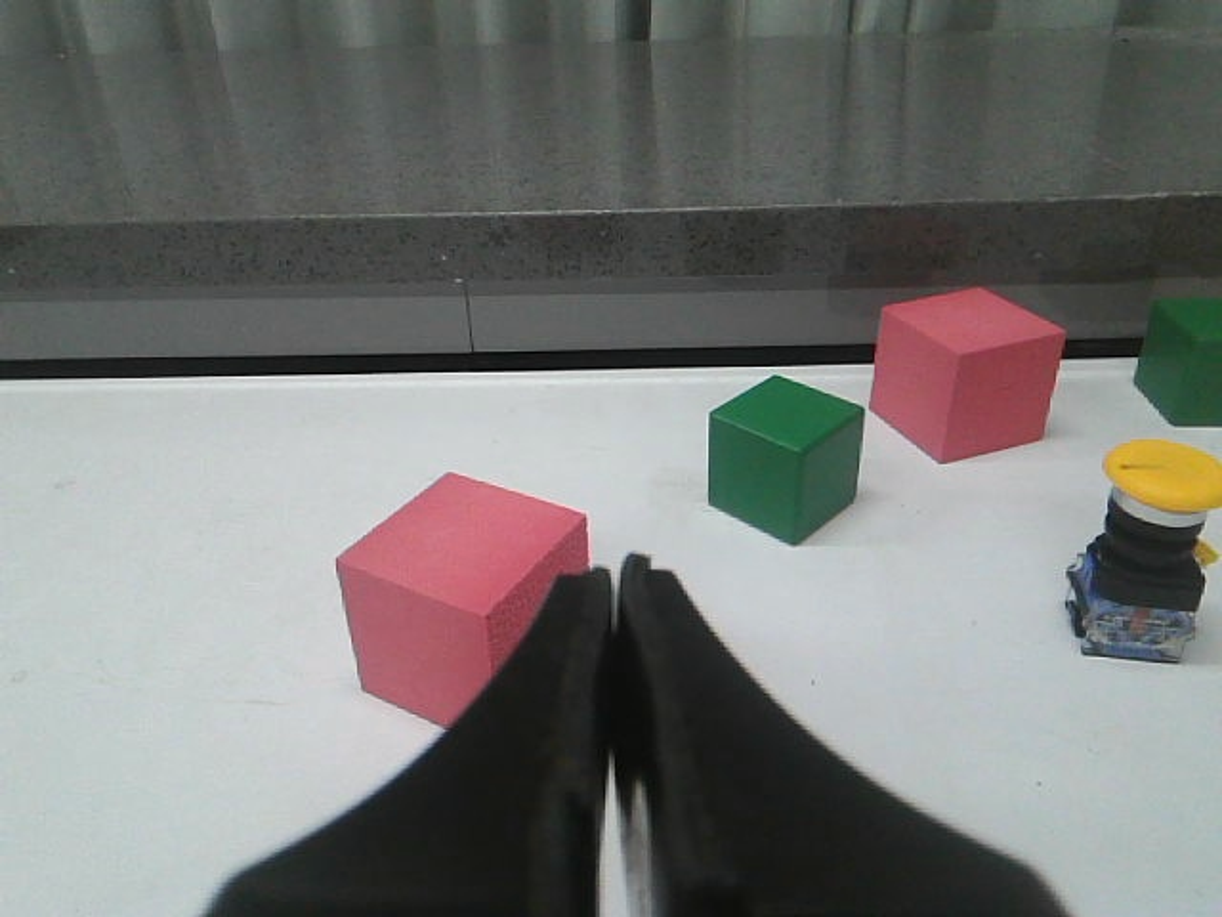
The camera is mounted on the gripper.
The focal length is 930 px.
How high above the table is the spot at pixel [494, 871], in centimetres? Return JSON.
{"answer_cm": 19.8}
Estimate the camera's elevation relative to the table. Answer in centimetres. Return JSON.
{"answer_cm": 25.1}
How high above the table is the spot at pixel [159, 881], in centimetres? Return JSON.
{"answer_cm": 0.0}
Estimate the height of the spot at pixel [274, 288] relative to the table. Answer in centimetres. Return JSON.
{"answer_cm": 5.4}
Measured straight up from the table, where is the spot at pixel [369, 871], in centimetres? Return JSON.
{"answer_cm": 19.8}
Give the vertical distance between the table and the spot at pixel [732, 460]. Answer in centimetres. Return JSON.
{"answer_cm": 3.0}
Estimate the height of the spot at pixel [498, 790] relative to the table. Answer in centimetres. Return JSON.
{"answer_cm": 19.3}
